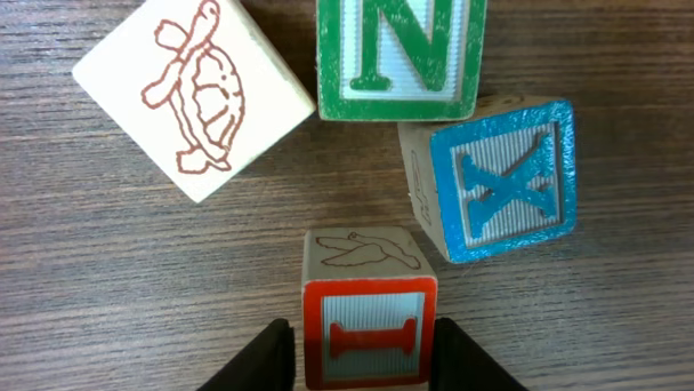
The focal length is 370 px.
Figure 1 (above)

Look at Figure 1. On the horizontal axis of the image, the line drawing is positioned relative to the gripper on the left.
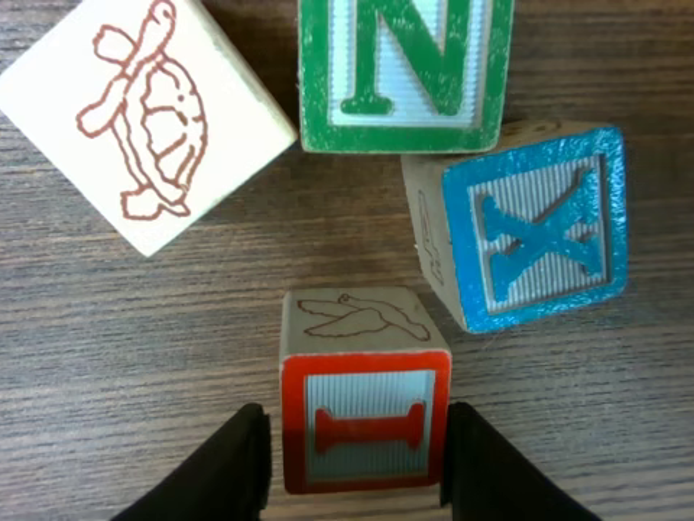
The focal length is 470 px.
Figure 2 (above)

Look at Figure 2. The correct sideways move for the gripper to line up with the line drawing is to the left.
